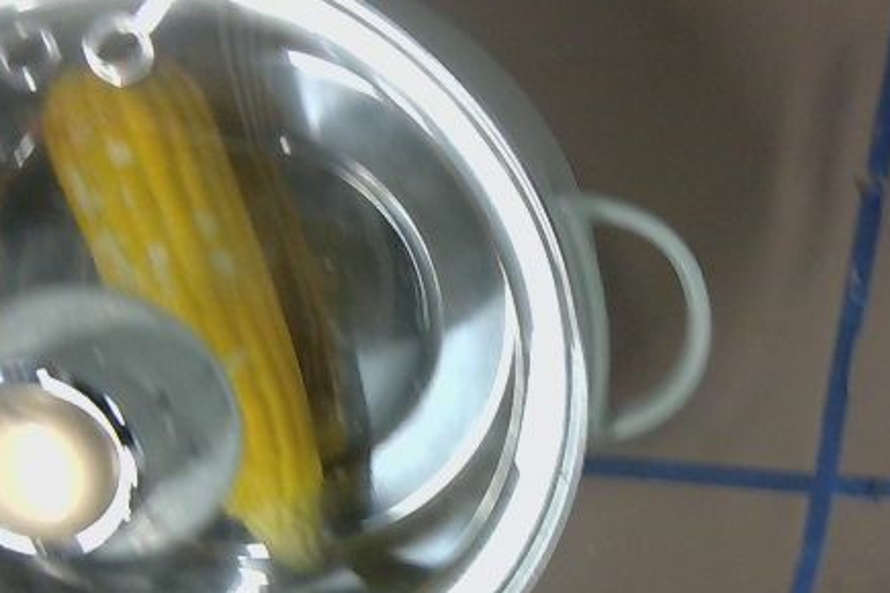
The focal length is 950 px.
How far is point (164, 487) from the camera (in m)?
0.226
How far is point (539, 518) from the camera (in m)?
0.273
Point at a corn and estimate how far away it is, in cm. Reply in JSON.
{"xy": [146, 176], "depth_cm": 29.1}
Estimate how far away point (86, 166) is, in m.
0.290
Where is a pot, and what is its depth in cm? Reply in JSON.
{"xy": [369, 197], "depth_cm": 33.9}
